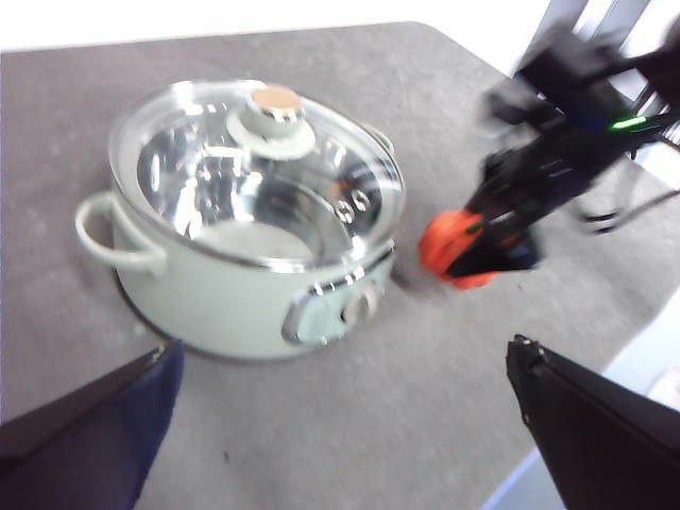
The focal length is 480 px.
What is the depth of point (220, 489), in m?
0.354
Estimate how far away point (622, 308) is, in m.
0.608
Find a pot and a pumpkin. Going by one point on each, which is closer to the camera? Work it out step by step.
Pot: pixel (250, 276), depth ≈ 33.4 cm
Pumpkin: pixel (457, 248), depth ≈ 46.2 cm
Comparison: 33.4 < 46.2
Closer to the camera: pot
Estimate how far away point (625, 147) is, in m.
0.365
